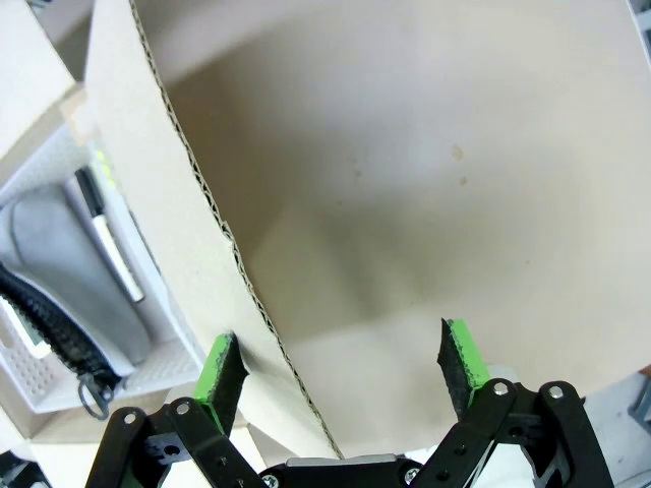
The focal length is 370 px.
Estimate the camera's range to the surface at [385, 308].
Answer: 306 mm.
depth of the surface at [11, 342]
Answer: That's 311 mm.
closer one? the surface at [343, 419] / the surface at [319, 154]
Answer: The surface at [319, 154] is in front.
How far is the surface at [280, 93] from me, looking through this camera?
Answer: Depth: 265 mm.
